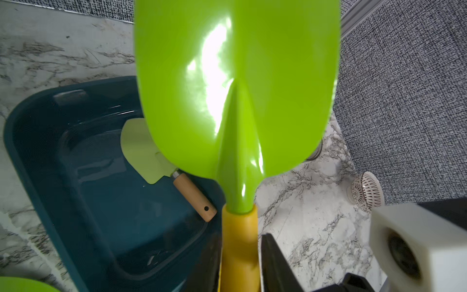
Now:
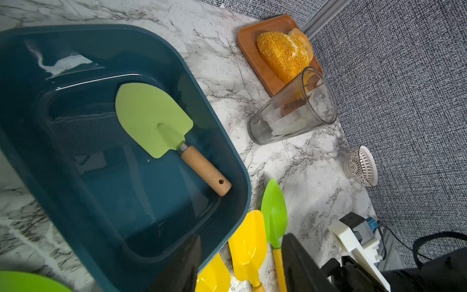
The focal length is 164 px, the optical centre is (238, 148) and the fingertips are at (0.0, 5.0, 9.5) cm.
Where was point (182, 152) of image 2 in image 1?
[174, 179]
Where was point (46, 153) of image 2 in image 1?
[60, 180]
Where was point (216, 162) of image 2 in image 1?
[204, 189]
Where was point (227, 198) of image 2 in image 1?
[212, 224]
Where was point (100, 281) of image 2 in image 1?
[81, 291]
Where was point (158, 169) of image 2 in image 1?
[152, 194]
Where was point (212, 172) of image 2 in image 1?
[199, 199]
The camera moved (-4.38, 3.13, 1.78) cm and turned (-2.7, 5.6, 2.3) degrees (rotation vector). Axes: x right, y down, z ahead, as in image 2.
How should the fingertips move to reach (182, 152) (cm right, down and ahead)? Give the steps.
In image 1: (174, 179)
Lens distortion: small
With the camera's turn undone = (174, 179) rotated by (2.7, -5.6, -2.3) degrees = (157, 175)
Disparity in x = 157 - 182 = -25 px
Pixels from centre = 157 - 238 = -81 px
Depth = (focal length * move right - pixels from centre * move ahead) / disparity = (164 * (-4.38) - (-81) * 1.78) / (-25) = (-718.32 - (-144.18)) / (-25) = -574.14 / (-25) = 23.0 cm
Right of the camera = (x - centre x) * depth / focal length = (182 - 238) * 23.0 / 164 = -7.9 cm
Down from the camera = (y - centre y) * depth / focal length = (152 - 148) * 23.0 / 164 = 0.6 cm
Offset = (right, down, depth) - fingertips = (-7.9, 0.6, 23.0) - (0.0, 5.0, 9.5) = (-7.9, -4.4, 13.5) cm
Is that point where the fingertips would close? no
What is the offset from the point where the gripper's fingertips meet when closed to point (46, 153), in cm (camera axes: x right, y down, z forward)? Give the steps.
In image 1: (60, 180)
Lens distortion: small
With the camera's turn undone = (60, 180) rotated by (2.7, -5.6, -2.3) degrees = (24, 184)
Disparity in y = 184 - 153 = 31 px
Pixels from centre = 184 - 148 = 36 px
Depth = (focal length * move down - pixels from centre * move ahead) / disparity = (164 * 3.13 - 36 * 1.78) / 31 = (513.32 - 64.08) / 31 = 449.24 / 31 = 14.5 cm
Right of the camera = (x - centre x) * depth / focal length = (46 - 238) * 14.5 / 164 = -17.0 cm
Down from the camera = (y - centre y) * depth / focal length = (153 - 148) * 14.5 / 164 = 0.4 cm
Offset = (right, down, depth) - fingertips = (-17.0, 0.4, 14.5) - (0.0, 5.0, 9.5) = (-17.0, -4.6, 5.0) cm
Is that point where the fingertips would close? no
